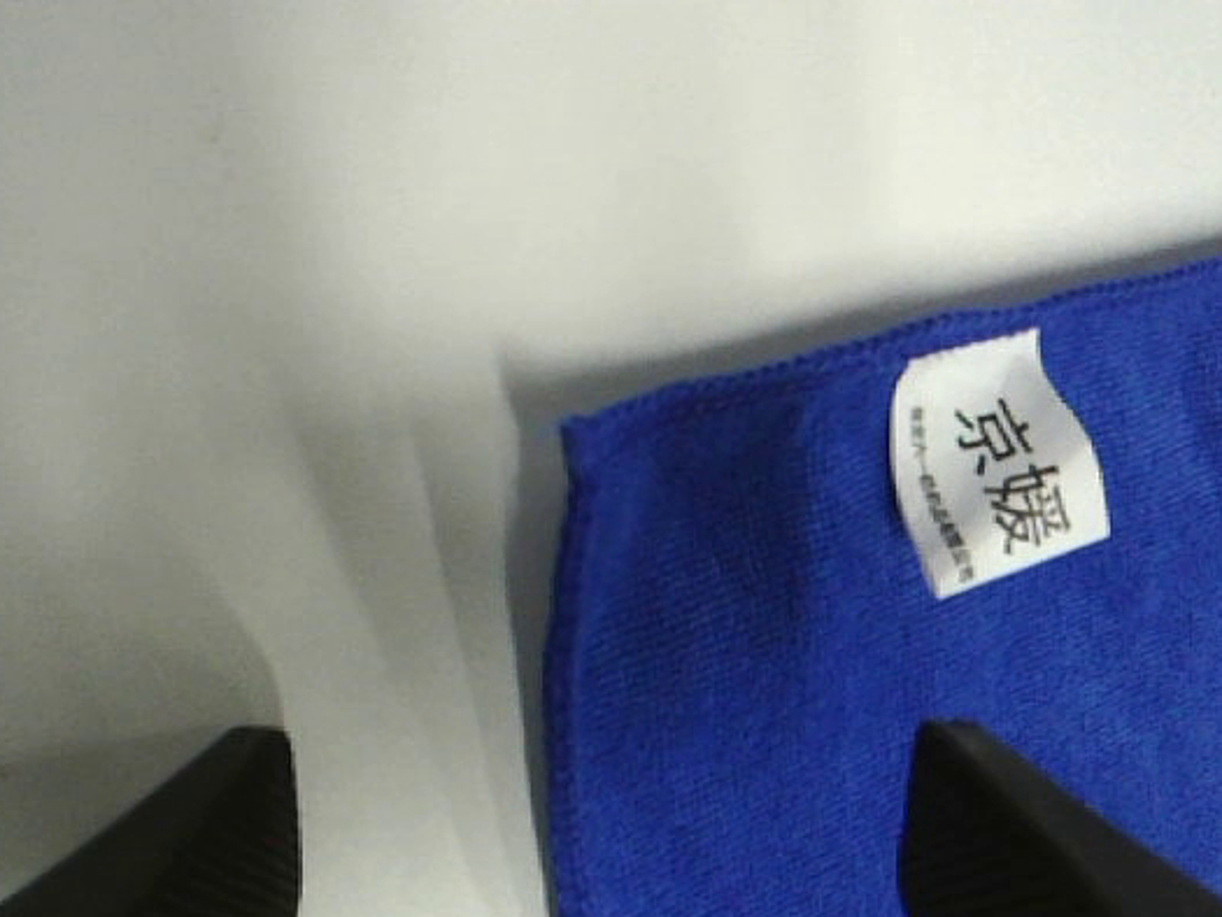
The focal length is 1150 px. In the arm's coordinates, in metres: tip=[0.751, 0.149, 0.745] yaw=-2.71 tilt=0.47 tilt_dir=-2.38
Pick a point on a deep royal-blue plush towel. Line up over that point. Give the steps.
Deep royal-blue plush towel: at (752, 645)
Where the gripper would land: (528, 744)
Gap right in the image: about 0.031 m
Gap up in the image: about 0.009 m
Image right, in the arm's axes = (cos(yaw), sin(yaw)) = (cos(-2.71), sin(-2.71)) = (-0.908, -0.418)
Image up, in the arm's axes = (-sin(yaw), cos(yaw)) = (0.418, -0.908)
Move = gap right * image right + gap up * image up = 0.031 * (-0.908, -0.418) + 0.009 * (0.418, -0.908) = (-0.024, -0.021) m
Target = tip + move = (0.751, 0.149) + (-0.024, -0.021) = (0.727, 0.128) m
Length of the move = sqrt((-0.024)^2 + (-0.021)^2) = 0.032 m
Already lined up (within 0.02 m)? 0.032 >= 0.02, so no
